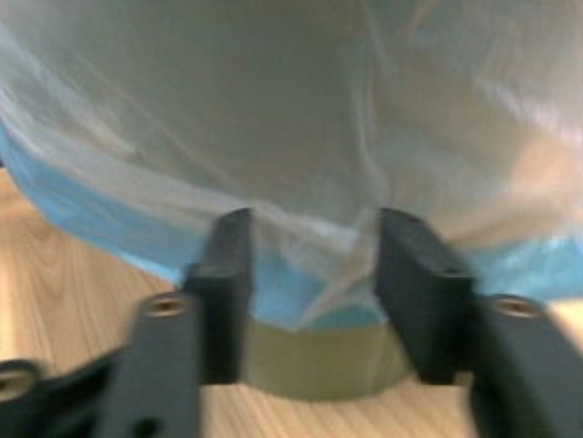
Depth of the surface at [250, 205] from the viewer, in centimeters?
11.6 cm.
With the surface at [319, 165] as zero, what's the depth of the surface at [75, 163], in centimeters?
2.0 cm.
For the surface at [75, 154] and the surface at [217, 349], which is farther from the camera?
The surface at [75, 154].
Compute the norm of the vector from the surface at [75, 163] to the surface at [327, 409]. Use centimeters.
15.4 cm.
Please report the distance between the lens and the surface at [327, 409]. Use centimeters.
19.0 cm.
